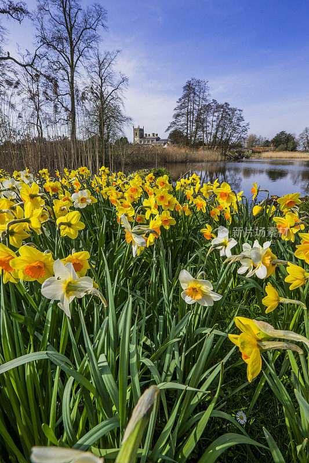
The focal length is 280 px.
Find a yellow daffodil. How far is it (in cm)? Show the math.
Position in the image: (260, 342)
Endpoints: (232, 342), (308, 340)
Size in pixels = √((308 − 232)² + (342 − 340)²) = 76 px
Physical size ≈ 11.4 cm
Distance = focal length × physical size / size in pixels = 280 × 11.4 / 76 = 42.0 cm
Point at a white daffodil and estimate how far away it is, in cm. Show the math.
Position in the image: (65, 285)
Endpoints: (42, 293), (90, 278)
Size in pixels = √((90 − 42)² + (293 − 278)²) = 50 px
Physical size ≈ 7.9 cm
Distance = focal length × physical size / size in pixels = 280 × 7.9 / 50 = 44.2 cm
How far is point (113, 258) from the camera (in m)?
0.54
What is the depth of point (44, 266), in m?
0.44
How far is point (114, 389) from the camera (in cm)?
42.6
